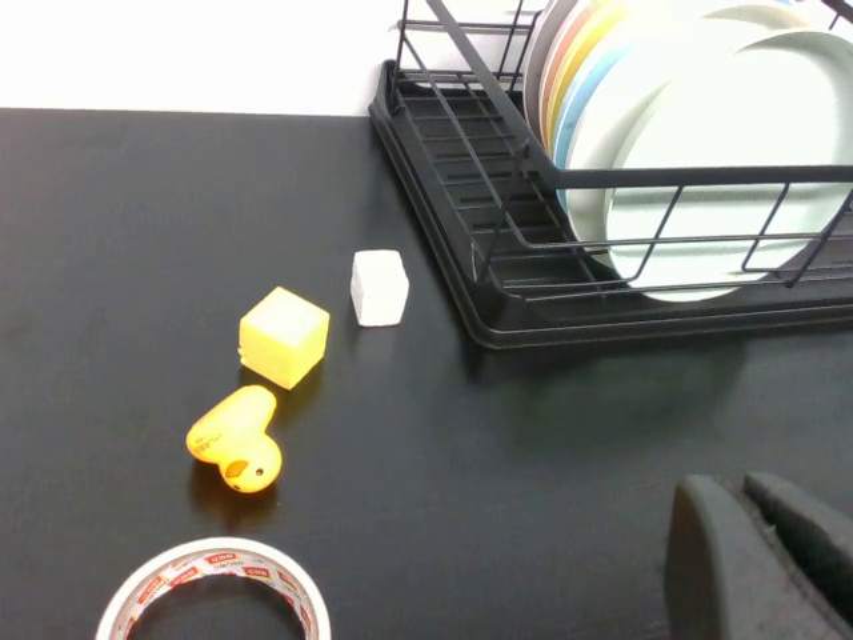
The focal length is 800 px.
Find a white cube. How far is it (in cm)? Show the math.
Location: (380, 283)
Opposite edges: (379, 251), (379, 326)
Size in the image = 326 − 251 = 75 px
Real size ≈ 4.8 cm
Distance = focal length × real size / size in the image = 800 × 4.8 / 75 = 51.2 cm
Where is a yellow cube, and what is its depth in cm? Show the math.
Location: (285, 330)
Opposite edges: (261, 375), (303, 301)
Size in the image = √((303 − 261)² + (375 − 301)²) = 85 px
Real size ≈ 5.0 cm
Distance = focal length × real size / size in the image = 800 × 5.0 / 85 = 47.1 cm
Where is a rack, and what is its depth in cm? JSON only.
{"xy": [477, 212], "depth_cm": 61.5}
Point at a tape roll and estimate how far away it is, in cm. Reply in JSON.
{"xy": [215, 556], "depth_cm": 36.8}
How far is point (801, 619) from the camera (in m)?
0.076
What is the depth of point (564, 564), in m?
0.413
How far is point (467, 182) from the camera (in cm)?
64.7
